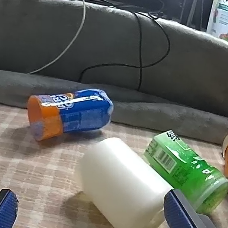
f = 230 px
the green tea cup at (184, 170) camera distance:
26.3 cm
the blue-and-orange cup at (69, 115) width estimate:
6.2 cm
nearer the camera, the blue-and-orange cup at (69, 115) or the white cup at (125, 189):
The white cup
